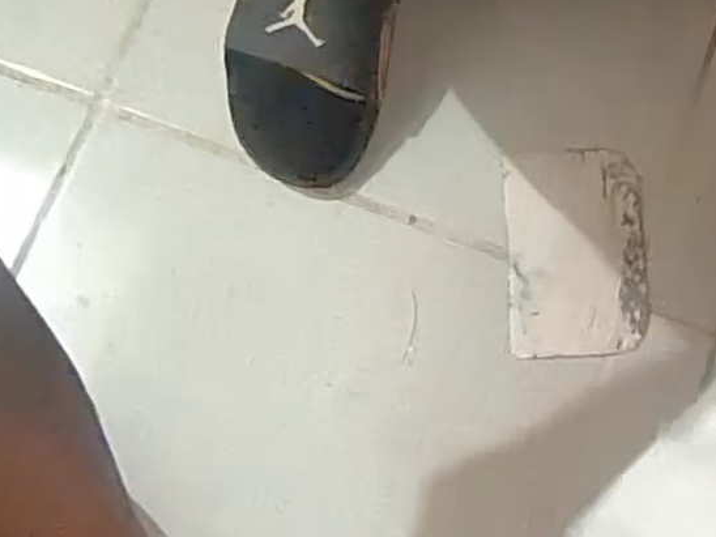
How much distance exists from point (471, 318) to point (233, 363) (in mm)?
164

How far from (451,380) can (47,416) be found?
0.266 m

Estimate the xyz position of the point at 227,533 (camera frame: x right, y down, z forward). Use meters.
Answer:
(-0.081, 0.169, 0.486)

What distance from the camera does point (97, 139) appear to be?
0.572 m

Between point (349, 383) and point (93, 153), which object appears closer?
point (349, 383)

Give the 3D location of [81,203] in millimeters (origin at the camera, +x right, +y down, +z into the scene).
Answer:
(-190, -45, 561)

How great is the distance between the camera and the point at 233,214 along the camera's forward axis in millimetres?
547

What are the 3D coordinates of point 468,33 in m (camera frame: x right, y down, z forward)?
(0.081, -0.168, 0.541)

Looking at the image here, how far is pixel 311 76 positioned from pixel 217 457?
0.259 meters

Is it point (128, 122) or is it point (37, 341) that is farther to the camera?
point (128, 122)

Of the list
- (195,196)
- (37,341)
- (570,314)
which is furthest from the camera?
(195,196)

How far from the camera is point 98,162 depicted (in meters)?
0.568

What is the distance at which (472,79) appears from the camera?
537 millimetres

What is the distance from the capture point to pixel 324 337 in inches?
20.45

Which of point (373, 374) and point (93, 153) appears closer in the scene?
point (373, 374)

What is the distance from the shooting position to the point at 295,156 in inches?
20.51

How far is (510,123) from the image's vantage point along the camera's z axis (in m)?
0.528

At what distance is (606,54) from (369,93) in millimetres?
174

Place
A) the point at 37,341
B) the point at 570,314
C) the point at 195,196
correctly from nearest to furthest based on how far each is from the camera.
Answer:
the point at 37,341 → the point at 570,314 → the point at 195,196

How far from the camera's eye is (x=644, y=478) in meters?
0.339

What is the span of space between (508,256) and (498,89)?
0.402 ft

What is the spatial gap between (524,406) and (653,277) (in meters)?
0.129

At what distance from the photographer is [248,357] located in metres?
0.521
